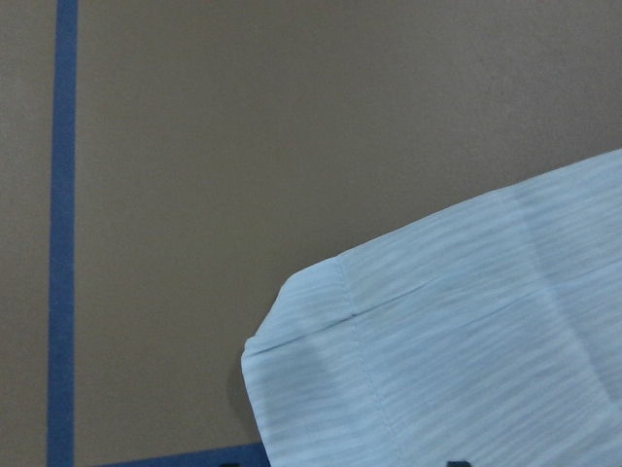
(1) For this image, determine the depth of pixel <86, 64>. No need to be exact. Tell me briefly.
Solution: It's roughly 21 cm from the lens.
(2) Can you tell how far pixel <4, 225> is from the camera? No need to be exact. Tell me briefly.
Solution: Approximately 19 cm.
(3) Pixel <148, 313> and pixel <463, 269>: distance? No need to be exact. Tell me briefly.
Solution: approx 13 cm
